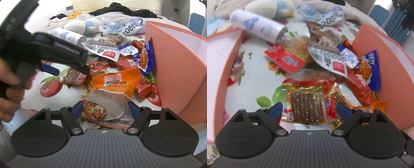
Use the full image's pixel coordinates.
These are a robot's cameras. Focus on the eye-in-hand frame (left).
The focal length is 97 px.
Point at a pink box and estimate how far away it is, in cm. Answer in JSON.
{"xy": [181, 64], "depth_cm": 9.6}
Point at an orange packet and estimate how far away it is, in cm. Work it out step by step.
Pixel: (116, 82)
Edge pixels: (100, 74), (138, 84)
Size in the image = sqrt((138 - 100)**2 + (84 - 74)**2) = 39 px
True size ~ 6.3 cm
Depth = focal length * true size / size in the image = 97 * 6.3 / 39 = 15.7 cm
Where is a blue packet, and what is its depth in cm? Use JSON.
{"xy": [146, 58], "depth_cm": 24.5}
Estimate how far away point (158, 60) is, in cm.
18.5
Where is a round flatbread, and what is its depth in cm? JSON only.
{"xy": [107, 104], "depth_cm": 12.4}
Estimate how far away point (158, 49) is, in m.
0.18
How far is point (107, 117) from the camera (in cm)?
12.2
